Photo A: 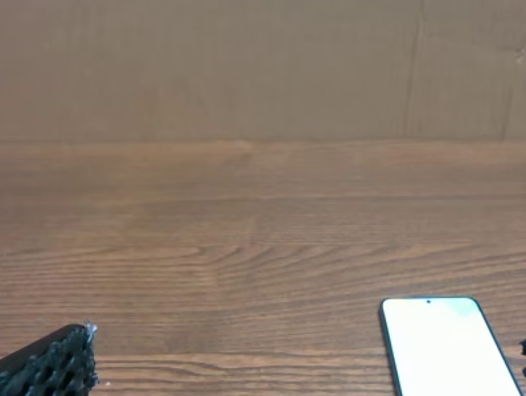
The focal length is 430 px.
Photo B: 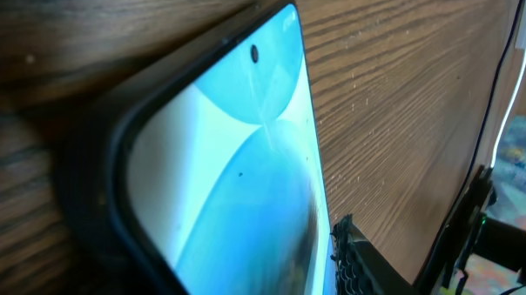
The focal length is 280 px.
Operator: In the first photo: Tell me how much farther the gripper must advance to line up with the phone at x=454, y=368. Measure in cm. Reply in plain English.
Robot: Moving straight along its axis, the tool tip reaches the level of the phone at x=454, y=368 after 12.9 cm.
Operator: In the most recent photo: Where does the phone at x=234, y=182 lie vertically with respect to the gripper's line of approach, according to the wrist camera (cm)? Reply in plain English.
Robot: To line the gripper up with the phone at x=234, y=182 in its own frame, it must move 3.1 cm up.
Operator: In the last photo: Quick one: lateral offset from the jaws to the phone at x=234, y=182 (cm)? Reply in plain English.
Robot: To line the gripper up with the phone at x=234, y=182, it needs to move 1.0 cm left.
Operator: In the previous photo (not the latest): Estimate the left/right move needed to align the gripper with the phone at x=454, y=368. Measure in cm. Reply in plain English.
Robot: The arm's lateral step to align the jaws with the phone at x=454, y=368 is 9.8 cm right.
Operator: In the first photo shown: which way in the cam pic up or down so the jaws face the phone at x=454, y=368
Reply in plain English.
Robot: To be aimed dead at the phone at x=454, y=368, I should move in my camera view down.
